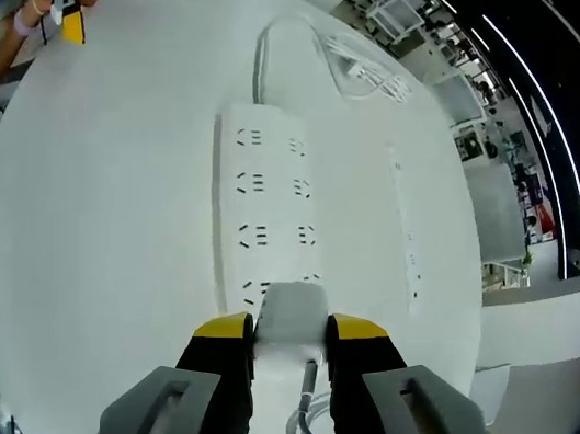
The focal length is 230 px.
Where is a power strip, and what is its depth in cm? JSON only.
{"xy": [263, 223], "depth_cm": 18.8}
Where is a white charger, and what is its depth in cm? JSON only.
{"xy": [292, 318], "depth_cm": 9.8}
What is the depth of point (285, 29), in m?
0.327
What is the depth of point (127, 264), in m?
0.150
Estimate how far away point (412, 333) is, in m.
0.319
